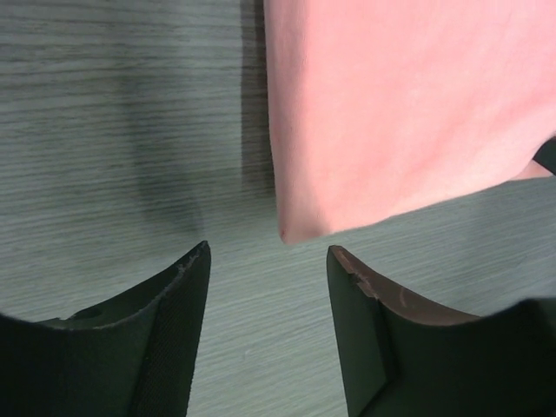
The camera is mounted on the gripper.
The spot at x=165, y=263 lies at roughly 15.4 centimeters from the camera.
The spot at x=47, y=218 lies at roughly 12.6 centimeters from the camera.
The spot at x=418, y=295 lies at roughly 9.2 centimeters from the camera.
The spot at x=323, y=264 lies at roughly 19.7 centimeters from the camera.
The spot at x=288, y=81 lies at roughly 12.1 centimeters from the camera.
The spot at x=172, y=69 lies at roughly 12.2 centimeters from the camera.
